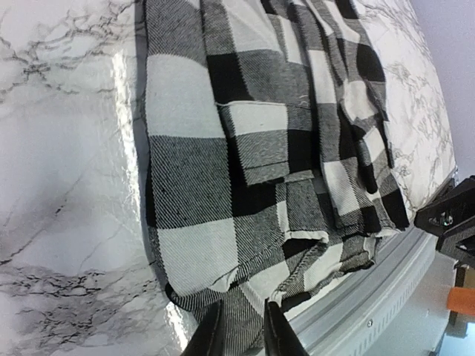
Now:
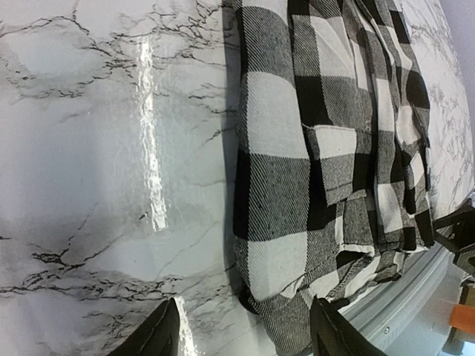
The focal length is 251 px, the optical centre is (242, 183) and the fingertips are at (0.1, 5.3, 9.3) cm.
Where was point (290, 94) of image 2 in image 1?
[196, 72]
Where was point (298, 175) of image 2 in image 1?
[212, 155]
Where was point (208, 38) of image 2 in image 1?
[119, 34]
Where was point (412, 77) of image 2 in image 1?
[361, 50]
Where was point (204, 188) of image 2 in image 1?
[116, 178]
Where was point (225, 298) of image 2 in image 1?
[155, 294]
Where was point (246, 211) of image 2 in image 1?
[152, 196]
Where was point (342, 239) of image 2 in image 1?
[287, 226]
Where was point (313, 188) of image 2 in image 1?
[233, 169]
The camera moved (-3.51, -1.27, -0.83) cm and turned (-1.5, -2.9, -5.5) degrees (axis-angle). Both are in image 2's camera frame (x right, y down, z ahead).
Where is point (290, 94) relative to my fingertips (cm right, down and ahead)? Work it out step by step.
Same point in image 1: (196, 72)
Lens distortion: too large to triangulate
Estimated depth ≈ 11.7 cm
Right of the camera ≈ 2.4 cm
Down from the camera ≈ -4.4 cm
Offset = (right, down, depth) - fingertips = (2.4, -4.4, 11.7) - (0.1, 5.3, 9.3) = (2.3, -9.7, 2.4) cm
Would the fingertips close on that exact spot? no
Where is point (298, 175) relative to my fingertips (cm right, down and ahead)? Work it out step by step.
Same point in image 1: (212, 155)
Lens distortion: small
With the camera's turn undone = (212, 155) rotated by (1.5, 2.9, 5.5) degrees = (228, 146)
Shift in x = 228 - 298 = -70 px
Pixels from centre = 228 - 242 = -14 px
Depth = (focal length × move right - pixels from centre × move ahead) / shift = (251 × (-3.51) - (-14) × (-0.83)) / (-70) = (-881.01 - 11.62) / (-70) = -892.63 / (-70) = 12.8 cm
Right of the camera = (x - centre x) × depth / focal length = (298 - 242) × 12.8 / 251 = 2.9 cm
Down from the camera = (y - centre y) × depth / focal length = (175 - 183) × 12.8 / 251 = -0.4 cm
Offset = (right, down, depth) - fingertips = (2.9, -0.4, 12.8) - (0.1, 5.3, 9.3) = (2.8, -5.7, 3.5) cm
Would the fingertips close on that exact spot? no
